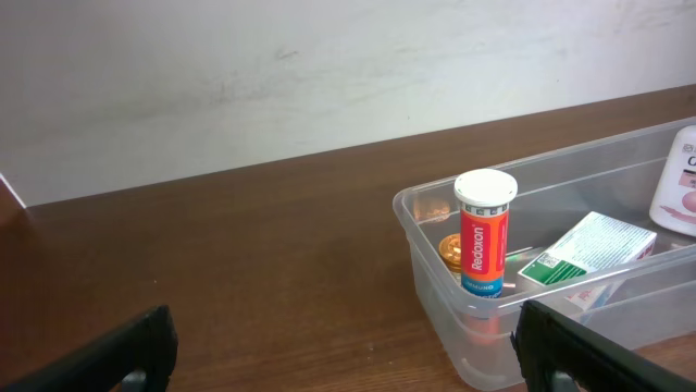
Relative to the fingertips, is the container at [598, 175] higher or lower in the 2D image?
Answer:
The container at [598, 175] is higher in the 2D image.
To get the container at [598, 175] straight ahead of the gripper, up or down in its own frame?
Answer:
The gripper should go down.
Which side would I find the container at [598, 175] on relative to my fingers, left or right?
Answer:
Easy: right.
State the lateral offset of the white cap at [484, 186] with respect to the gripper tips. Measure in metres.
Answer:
It's 0.080 m right.
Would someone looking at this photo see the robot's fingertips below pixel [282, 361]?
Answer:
No.
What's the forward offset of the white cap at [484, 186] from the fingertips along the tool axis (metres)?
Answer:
0.117 m more.
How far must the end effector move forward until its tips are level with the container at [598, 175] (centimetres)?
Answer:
It's 22.0 cm.
